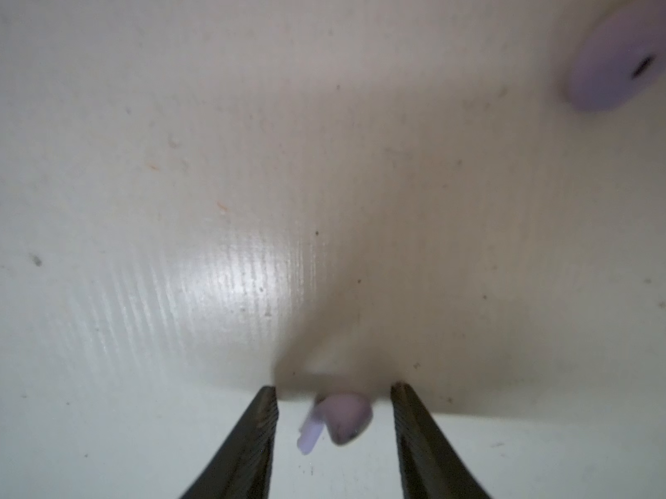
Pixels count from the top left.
What's the camera's distance to the spot at pixel <23, 339>? Give it in cm.
10.1
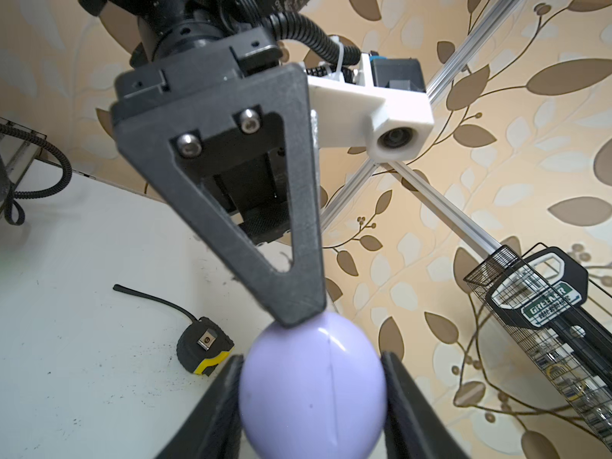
What's the camera's distance to the spot at pixel <129, 407>? Give it in cm.
30.9
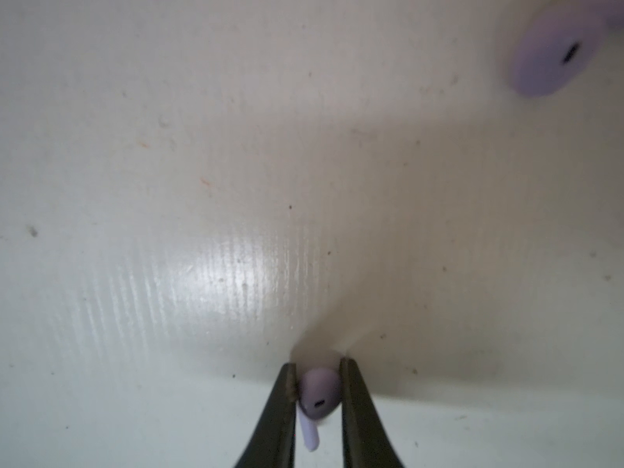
What's the camera's distance to the spot at pixel <117, 29>? Give it in cm.
6.9
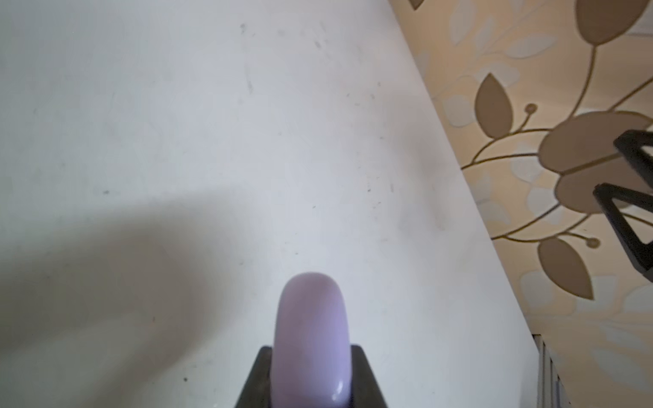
What's the camera's distance to the spot at pixel <566, 110>? Give it in cm.
48.7
